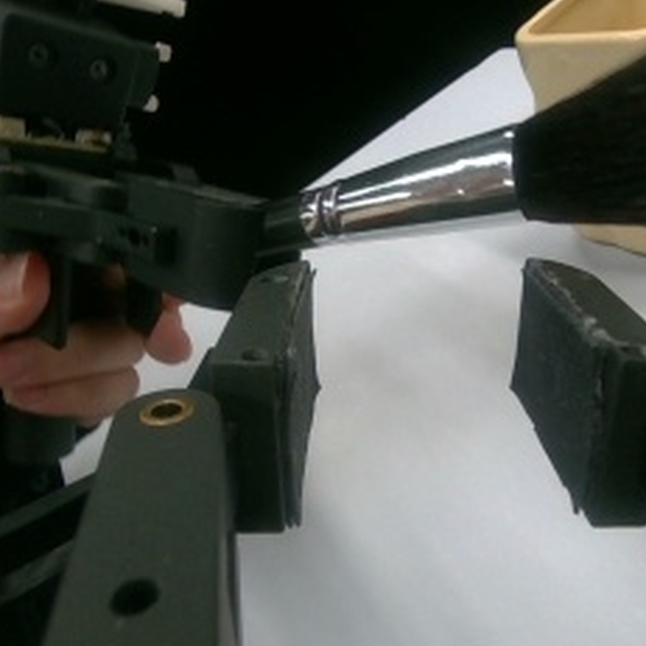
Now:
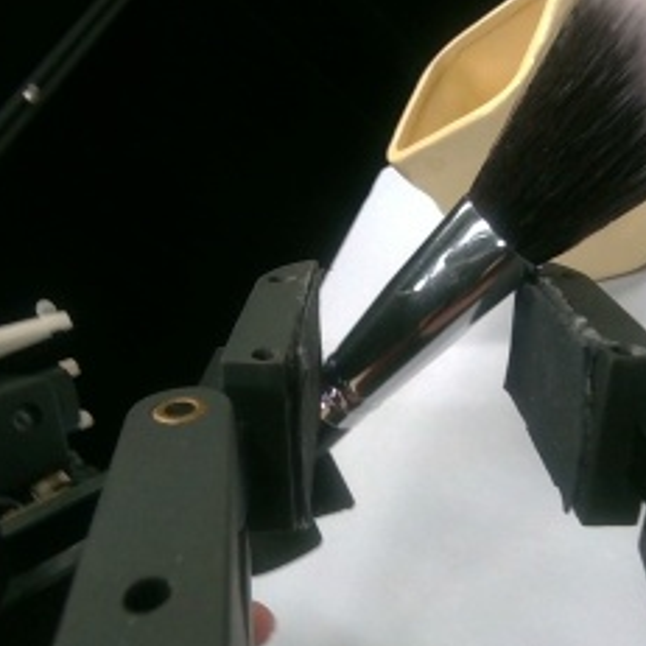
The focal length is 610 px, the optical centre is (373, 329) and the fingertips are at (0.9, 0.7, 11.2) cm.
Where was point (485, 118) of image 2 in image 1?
[625, 43]
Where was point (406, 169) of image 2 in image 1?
[527, 55]
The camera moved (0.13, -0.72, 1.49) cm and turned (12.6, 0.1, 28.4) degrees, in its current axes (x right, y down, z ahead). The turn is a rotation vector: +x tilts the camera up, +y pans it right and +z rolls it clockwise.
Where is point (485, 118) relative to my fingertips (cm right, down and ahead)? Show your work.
Same point in image 1: (625, 43)
Lens distortion: small
With the camera's turn undone = (625, 43) rotated by (-12.6, -0.1, -28.4) degrees = (481, 114)
Disparity in x = 481 − 485 = -4 px, too small to triangulate
Estimated depth ≈ 22.4 cm
Right of the camera = (x − centre x) × depth ÷ focal length = (485 − 373) × 22.4 ÷ 610 = 4.1 cm
Down from the camera = (y − centre y) × depth ÷ focal length = (118 − 329) × 22.4 ÷ 610 = -7.7 cm
From the fingertips = (right, down, depth) − fingertips = (4.1, -7.7, 22.4) − (0.9, 0.7, 11.2) = (3.2, -8.4, 11.2) cm
Between the fingers? no
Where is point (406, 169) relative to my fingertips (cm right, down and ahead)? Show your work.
Same point in image 1: (527, 55)
Lens distortion: small
With the camera's turn undone = (527, 55) rotated by (-12.6, -0.1, -28.4) degrees = (408, 164)
Disparity in y = 164 − 169 = -5 px, too small to triangulate
Estimated depth ≈ 26.4 cm
Right of the camera = (x − centre x) × depth ÷ focal length = (406 − 373) × 26.4 ÷ 610 = 1.4 cm
Down from the camera = (y − centre y) × depth ÷ focal length = (169 − 329) × 26.4 ÷ 610 = -6.9 cm
From the fingertips = (right, down, depth) − fingertips = (1.4, -6.9, 26.4) − (0.9, 0.7, 11.2) = (0.5, -7.6, 15.2) cm
Between the fingers? no
